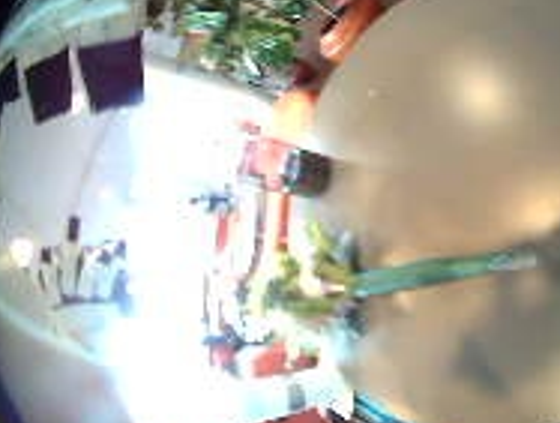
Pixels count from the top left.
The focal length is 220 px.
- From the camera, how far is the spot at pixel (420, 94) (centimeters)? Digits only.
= 29.8
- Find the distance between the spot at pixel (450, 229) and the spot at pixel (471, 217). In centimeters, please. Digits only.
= 3.4
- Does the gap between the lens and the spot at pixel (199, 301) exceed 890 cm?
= No
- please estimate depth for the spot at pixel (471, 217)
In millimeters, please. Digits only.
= 202
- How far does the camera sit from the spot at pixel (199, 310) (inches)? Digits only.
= 200.0
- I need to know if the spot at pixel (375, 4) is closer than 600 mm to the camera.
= No
